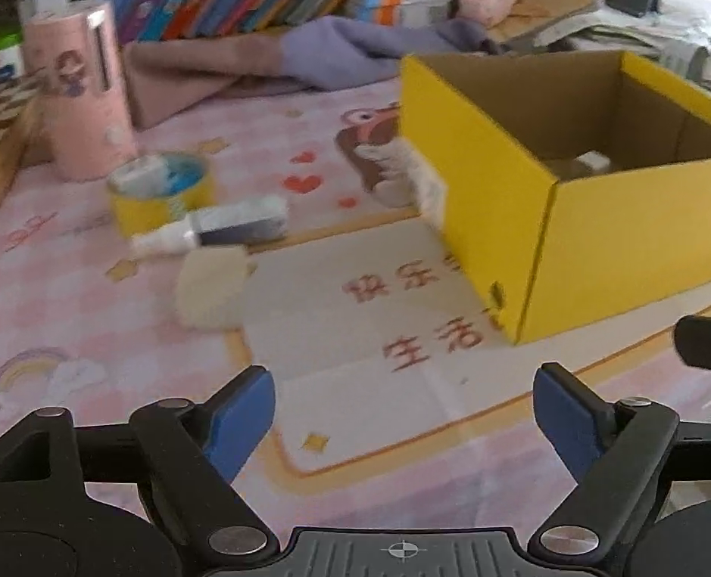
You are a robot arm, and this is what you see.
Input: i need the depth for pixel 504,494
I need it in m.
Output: 0.274
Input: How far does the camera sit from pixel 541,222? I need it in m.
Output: 0.288
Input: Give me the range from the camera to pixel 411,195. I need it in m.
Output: 0.485
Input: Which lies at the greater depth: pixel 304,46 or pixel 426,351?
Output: pixel 304,46
